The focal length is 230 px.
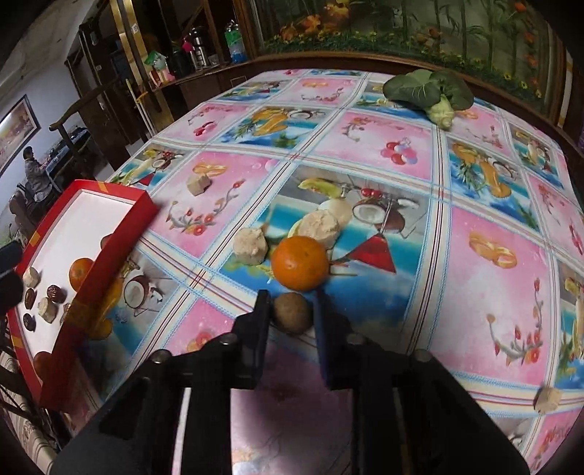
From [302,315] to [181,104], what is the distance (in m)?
2.219

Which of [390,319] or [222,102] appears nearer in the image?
[390,319]

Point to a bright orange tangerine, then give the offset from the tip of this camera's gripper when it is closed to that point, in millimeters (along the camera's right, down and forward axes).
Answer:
(299, 262), offset (4, -25, -14)

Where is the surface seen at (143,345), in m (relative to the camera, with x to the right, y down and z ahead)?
(-0.102, 0.073, 0.120)

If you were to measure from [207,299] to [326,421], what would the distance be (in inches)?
4.06

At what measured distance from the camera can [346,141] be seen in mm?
222

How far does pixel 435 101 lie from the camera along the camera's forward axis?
210mm

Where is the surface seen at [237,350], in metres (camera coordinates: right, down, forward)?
(-0.019, 0.040, 0.074)

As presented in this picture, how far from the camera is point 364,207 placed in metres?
0.162

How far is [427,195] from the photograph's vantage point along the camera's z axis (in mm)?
159

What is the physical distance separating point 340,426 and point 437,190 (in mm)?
189

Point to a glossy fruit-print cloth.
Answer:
(485, 263)

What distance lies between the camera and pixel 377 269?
131 mm

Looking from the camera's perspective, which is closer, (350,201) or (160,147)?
(350,201)

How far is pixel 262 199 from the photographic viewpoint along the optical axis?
185 mm

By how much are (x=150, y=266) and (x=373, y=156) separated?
0.746 feet

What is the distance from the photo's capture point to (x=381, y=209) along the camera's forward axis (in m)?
0.158

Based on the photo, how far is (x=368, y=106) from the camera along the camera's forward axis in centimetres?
28.0

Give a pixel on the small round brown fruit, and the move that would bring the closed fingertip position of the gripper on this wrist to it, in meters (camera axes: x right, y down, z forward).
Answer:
(292, 313), offset (0.001, 0.000, -0.019)

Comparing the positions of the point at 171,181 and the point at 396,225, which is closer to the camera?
the point at 396,225
